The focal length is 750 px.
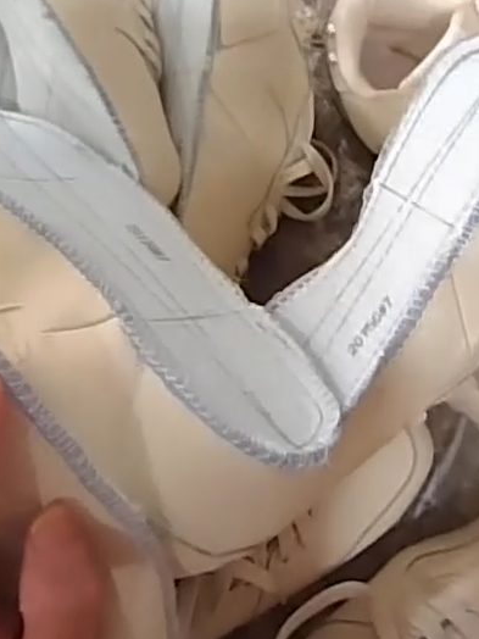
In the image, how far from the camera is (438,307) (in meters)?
0.27

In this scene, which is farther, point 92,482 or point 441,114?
point 441,114

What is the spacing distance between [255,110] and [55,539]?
237mm

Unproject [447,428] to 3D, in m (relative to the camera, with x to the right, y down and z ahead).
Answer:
(0.121, 0.062, 0.422)

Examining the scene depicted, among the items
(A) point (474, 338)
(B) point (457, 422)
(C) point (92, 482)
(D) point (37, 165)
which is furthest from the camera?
(B) point (457, 422)

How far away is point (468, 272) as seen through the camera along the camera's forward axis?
266mm

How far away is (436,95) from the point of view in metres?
0.29

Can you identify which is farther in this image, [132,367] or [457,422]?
[457,422]

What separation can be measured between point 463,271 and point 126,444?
132 millimetres

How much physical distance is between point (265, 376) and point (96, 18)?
0.21 m

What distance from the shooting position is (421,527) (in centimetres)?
41.7

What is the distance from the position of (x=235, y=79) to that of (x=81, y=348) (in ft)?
0.58

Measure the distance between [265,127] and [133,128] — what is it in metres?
0.07

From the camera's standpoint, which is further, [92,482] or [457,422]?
[457,422]

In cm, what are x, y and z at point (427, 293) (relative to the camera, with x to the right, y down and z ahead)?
(6.9, -1.0, 26.7)

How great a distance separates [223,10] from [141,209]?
118 millimetres

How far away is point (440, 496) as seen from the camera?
0.42m

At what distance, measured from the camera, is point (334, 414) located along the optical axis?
0.27 metres

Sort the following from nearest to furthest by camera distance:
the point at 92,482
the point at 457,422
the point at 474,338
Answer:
the point at 92,482 → the point at 474,338 → the point at 457,422

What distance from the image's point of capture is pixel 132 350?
26.2cm

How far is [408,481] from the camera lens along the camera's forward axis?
1.288ft

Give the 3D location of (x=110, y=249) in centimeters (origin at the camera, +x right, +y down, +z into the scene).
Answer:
(-4.9, -2.8, 30.4)

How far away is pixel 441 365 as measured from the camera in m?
0.28
